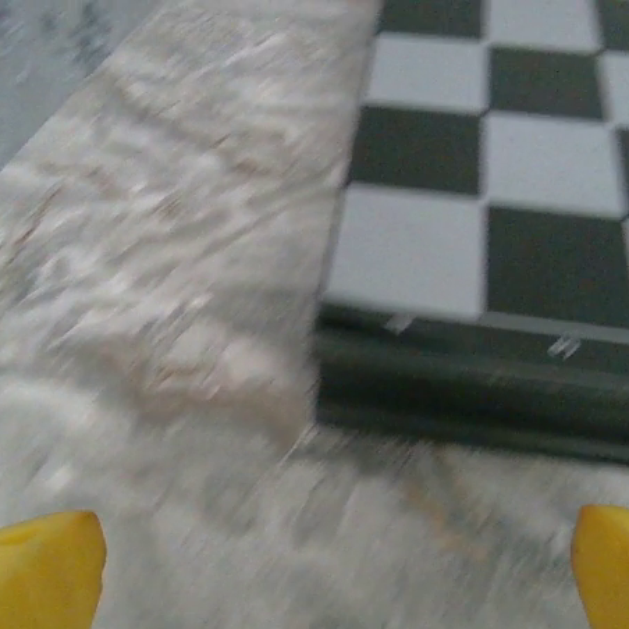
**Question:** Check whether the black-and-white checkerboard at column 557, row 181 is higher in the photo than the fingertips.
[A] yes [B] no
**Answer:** A

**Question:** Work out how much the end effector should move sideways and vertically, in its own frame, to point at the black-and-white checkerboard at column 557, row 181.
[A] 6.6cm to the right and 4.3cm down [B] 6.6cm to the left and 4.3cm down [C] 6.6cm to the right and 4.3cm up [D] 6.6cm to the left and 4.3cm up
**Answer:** C

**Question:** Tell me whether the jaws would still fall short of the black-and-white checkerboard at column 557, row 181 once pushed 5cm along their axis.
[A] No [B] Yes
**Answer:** B

